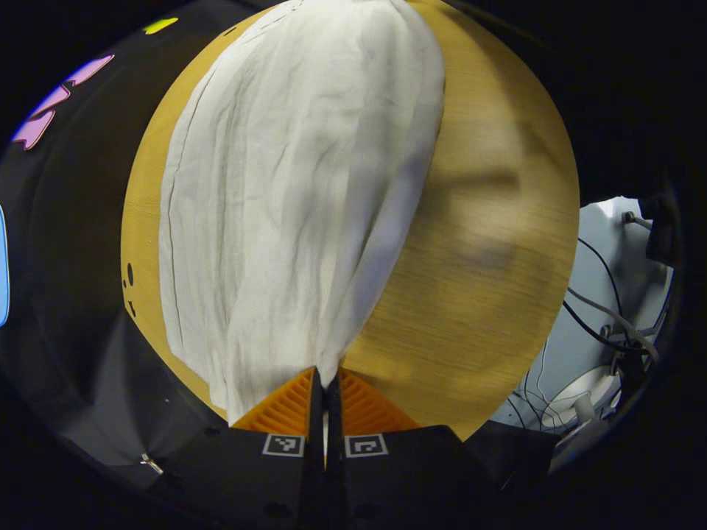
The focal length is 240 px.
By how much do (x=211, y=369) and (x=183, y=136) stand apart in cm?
33.0

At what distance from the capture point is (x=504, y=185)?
0.089 metres

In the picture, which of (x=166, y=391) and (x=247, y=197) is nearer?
(x=247, y=197)

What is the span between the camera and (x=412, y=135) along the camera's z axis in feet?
0.330

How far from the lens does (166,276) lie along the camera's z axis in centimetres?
23.8

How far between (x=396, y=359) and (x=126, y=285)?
681 mm

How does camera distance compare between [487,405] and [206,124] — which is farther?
[206,124]

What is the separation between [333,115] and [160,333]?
430mm

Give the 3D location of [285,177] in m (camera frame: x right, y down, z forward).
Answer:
(-0.042, -0.064, 0.136)

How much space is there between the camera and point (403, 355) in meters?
0.120

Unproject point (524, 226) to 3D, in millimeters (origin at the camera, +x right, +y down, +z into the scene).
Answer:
(81, -21, 88)

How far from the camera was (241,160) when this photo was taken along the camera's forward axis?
0.156m

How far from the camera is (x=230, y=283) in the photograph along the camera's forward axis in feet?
0.570

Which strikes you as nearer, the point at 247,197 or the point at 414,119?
the point at 414,119

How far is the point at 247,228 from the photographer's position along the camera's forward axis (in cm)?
16.0

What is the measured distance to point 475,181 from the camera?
0.095 metres

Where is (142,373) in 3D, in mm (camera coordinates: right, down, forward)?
(-616, 370, 411)

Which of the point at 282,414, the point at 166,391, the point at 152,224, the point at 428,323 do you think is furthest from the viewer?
the point at 166,391

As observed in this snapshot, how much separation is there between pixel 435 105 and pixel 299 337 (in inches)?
6.98

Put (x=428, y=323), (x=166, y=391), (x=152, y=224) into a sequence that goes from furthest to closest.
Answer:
(x=166, y=391) → (x=152, y=224) → (x=428, y=323)

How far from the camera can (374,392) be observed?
0.107m

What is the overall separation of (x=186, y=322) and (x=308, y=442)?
24.8cm

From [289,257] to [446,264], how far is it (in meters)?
0.090
